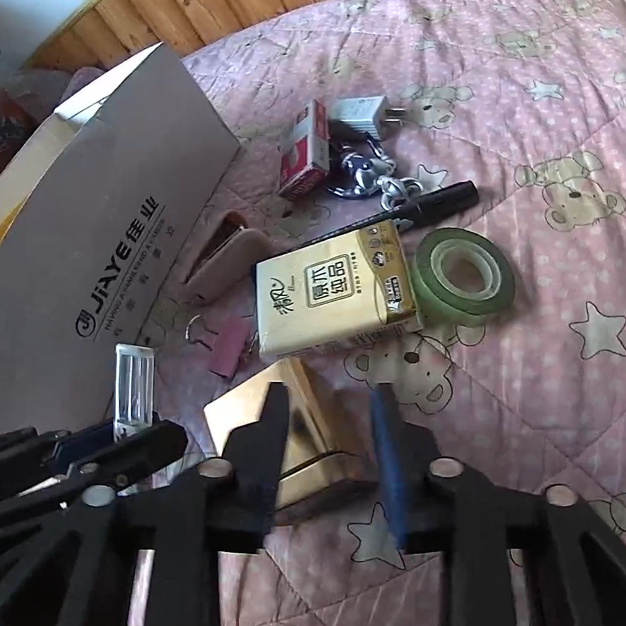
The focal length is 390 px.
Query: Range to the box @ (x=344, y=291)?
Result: Roughly 17.2 cm
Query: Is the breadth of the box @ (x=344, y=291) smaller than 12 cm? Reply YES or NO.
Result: YES
